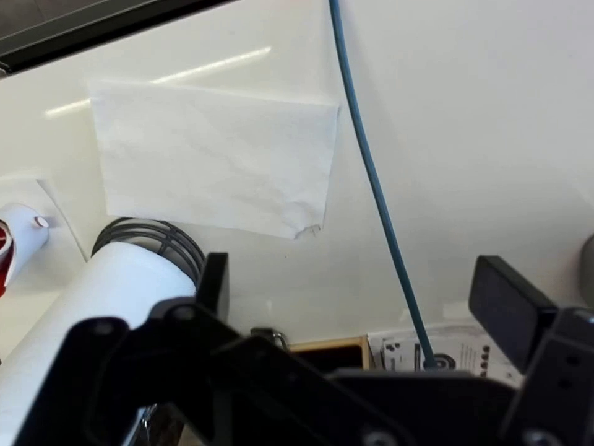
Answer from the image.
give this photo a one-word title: workbench
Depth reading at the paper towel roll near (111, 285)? 50.7 cm
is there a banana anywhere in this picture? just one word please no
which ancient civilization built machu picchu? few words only the inca
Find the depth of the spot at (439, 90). 47.5 cm
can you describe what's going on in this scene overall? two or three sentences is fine a black gripper is hovering over a shiny white surface with a flat white sheet lying on it. a thin blue cable or cord runs down from the top, and there's a big white roll at the lower left. some other bits are around the edges, including a white and red object and something with a wooden rim.
